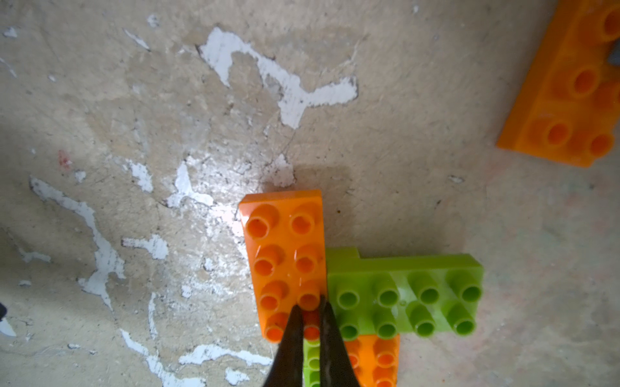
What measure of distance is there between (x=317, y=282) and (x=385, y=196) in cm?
4.7

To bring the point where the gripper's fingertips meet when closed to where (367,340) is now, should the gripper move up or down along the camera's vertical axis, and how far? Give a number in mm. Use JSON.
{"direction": "down", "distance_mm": 18}

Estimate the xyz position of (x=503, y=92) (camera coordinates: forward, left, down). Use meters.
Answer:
(0.086, -0.077, -0.037)

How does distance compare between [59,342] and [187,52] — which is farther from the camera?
[59,342]

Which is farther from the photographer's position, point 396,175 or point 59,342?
point 59,342

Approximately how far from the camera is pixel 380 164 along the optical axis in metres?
0.096

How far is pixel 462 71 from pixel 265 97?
0.078 metres

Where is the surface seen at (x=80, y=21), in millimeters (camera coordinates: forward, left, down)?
(82, 87, -61)

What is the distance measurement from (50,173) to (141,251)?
0.051 meters

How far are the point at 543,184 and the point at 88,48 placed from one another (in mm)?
197

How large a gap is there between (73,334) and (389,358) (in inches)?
7.24

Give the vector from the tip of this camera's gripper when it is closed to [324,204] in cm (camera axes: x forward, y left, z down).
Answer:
(0.7, -0.7, -4.6)

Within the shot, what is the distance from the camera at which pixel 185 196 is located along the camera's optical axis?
10.2 cm

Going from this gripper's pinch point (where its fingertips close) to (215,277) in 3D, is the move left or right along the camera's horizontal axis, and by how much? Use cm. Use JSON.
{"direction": "left", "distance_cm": 5.0}

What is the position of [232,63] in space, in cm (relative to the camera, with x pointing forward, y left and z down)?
(8.5, 3.0, -4.7)

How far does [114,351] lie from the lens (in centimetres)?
13.4

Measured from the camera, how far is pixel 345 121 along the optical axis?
91 mm

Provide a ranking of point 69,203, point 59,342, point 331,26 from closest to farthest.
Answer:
1. point 331,26
2. point 69,203
3. point 59,342

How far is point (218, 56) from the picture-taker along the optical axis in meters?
0.085

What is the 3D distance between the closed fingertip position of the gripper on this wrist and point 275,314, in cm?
1.5

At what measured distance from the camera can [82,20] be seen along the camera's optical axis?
82mm

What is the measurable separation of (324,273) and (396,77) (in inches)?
3.10

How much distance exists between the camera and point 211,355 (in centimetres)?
13.3

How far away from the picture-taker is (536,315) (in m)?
0.118

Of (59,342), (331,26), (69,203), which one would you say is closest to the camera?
(331,26)

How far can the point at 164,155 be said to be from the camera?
97mm

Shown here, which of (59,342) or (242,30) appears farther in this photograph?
(59,342)
